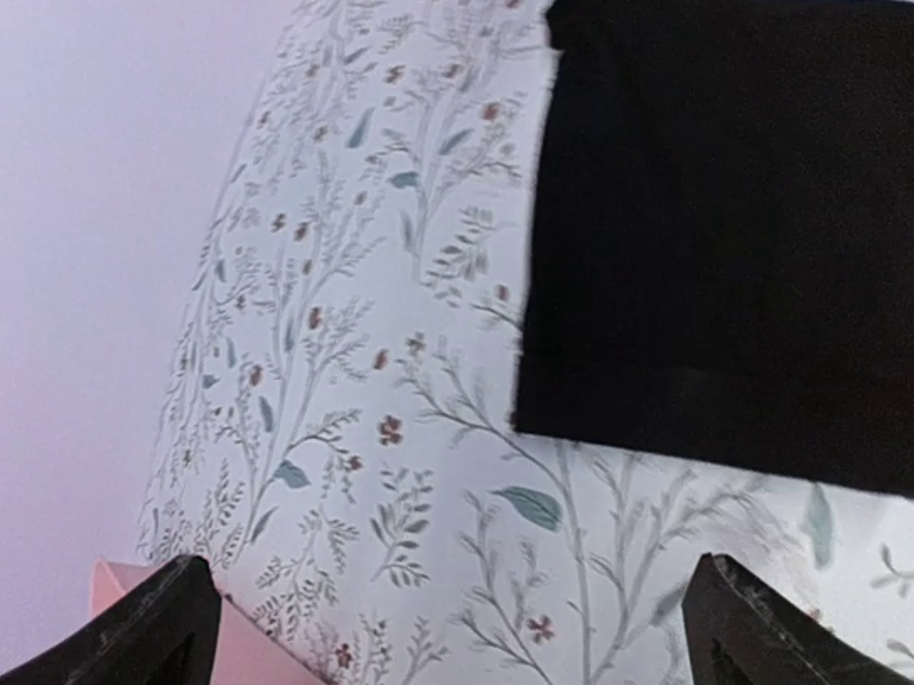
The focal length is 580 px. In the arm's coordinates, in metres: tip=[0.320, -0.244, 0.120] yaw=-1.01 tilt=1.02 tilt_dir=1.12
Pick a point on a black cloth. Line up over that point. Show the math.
Black cloth: at (761, 240)
Where the gripper would land: (674, 545)
Error right in the image ≈ 0.046 m
Error up in the image ≈ 0.098 m
Image right, in the arm's axes = (cos(yaw), sin(yaw)) = (cos(-1.01), sin(-1.01)) = (0.532, -0.847)
Image up, in the arm's axes = (-sin(yaw), cos(yaw)) = (0.847, 0.532)
Move = error right × image right + error up × image up = 0.046 × (0.532, -0.847) + 0.098 × (0.847, 0.532) = (0.107, 0.013) m
Goal = tip + move = (0.320, -0.244) + (0.107, 0.013) = (0.427, -0.231) m
Length of the move = √(0.107² + 0.013²) = 0.108 m
Lined up before moving (within 0.02 m)? 0.108 ≥ 0.02, so no
